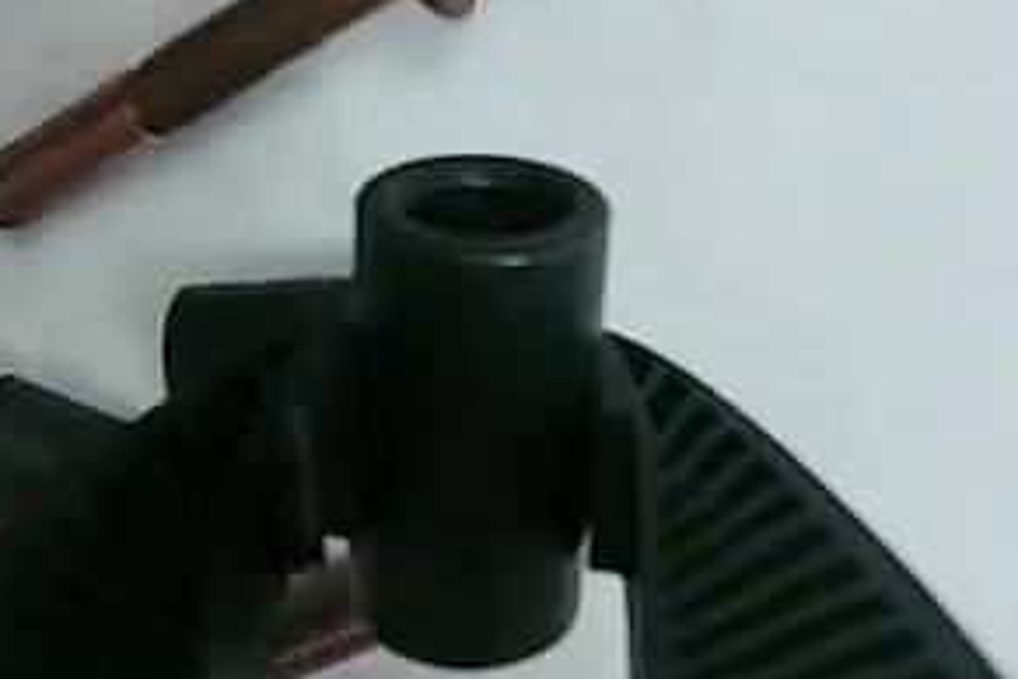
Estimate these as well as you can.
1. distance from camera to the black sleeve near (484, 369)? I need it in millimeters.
~125 mm
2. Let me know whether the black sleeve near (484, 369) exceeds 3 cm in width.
no
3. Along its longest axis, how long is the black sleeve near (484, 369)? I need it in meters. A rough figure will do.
~0.04 m
